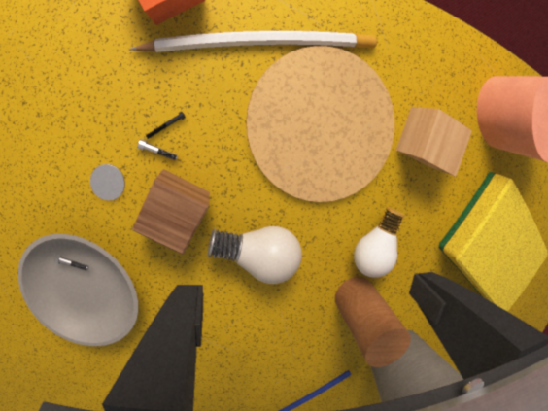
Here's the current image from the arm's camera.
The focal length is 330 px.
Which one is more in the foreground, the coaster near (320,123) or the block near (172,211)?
Should be the block.
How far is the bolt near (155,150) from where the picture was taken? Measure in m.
I'd say 0.171 m.
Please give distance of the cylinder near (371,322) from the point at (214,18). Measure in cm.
About 19.5 cm.
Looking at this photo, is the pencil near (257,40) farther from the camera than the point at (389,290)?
no
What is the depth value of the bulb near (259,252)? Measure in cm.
It's about 17.4 cm away.
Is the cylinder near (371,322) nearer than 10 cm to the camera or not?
no
